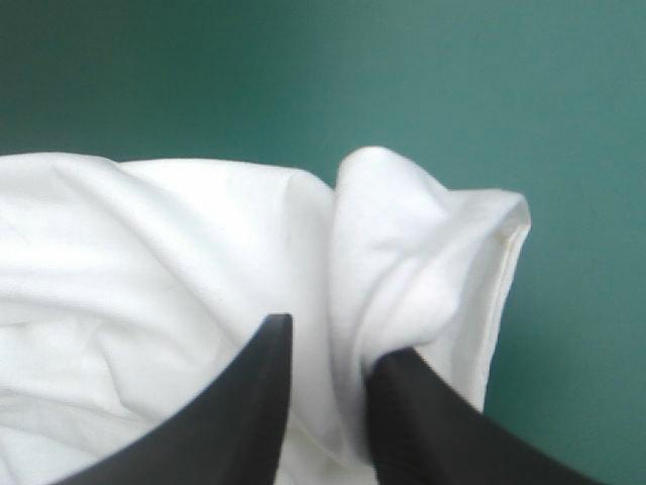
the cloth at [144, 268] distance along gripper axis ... 7.1 cm
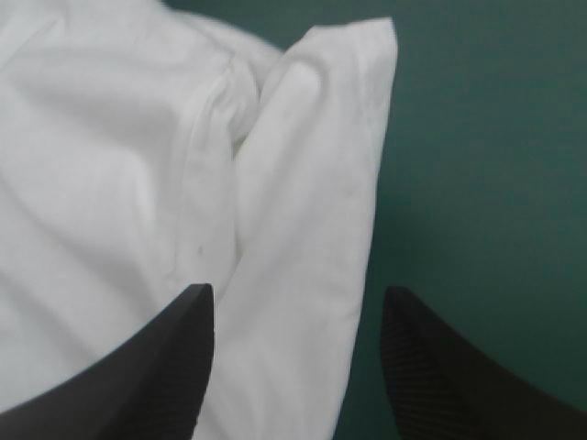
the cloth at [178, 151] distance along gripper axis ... 10.3 cm
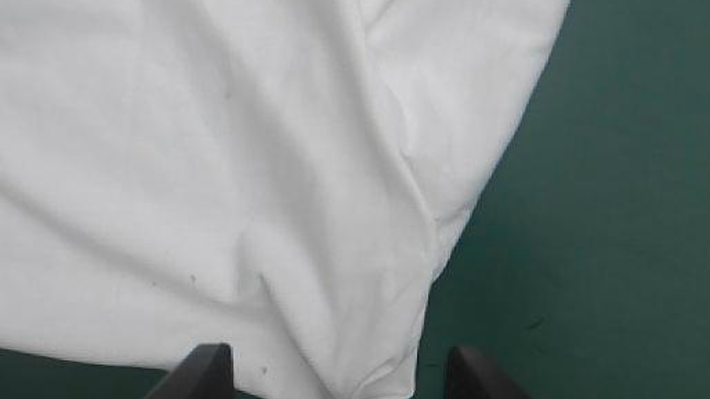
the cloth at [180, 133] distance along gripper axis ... 17.9 cm
